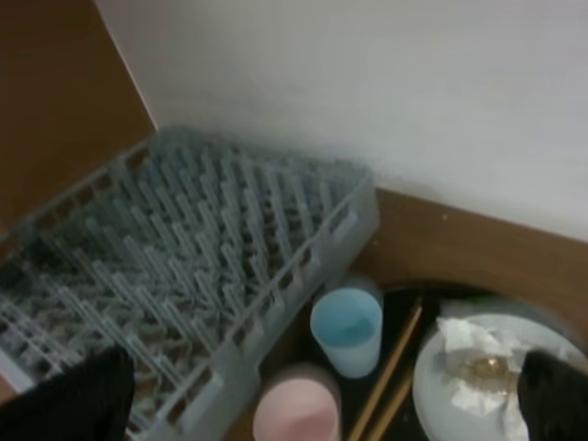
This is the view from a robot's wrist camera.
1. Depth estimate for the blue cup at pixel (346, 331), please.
444mm.
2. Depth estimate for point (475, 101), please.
508mm.
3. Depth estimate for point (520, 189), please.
545mm.
